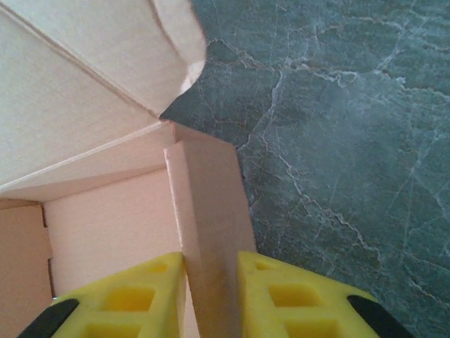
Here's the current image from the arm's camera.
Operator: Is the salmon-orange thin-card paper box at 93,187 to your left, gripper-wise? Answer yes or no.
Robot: Yes.
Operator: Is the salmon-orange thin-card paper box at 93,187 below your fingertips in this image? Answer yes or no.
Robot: No.
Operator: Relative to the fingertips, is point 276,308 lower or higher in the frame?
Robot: Lower.
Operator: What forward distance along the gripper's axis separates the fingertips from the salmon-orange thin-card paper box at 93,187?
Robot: 2.9 inches.
